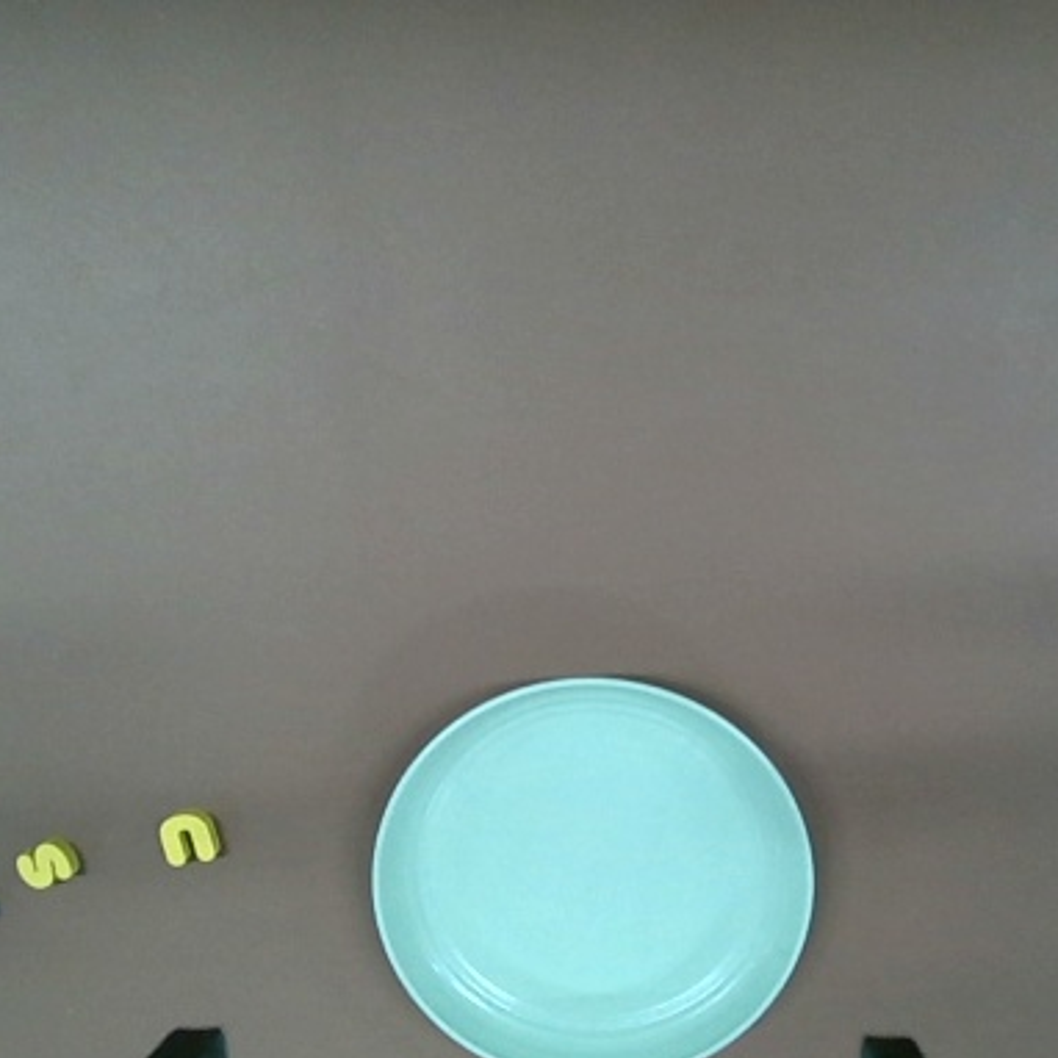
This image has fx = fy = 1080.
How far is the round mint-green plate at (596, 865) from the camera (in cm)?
48.9
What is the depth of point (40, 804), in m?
0.501
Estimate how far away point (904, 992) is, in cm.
51.8
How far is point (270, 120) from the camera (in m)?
0.436
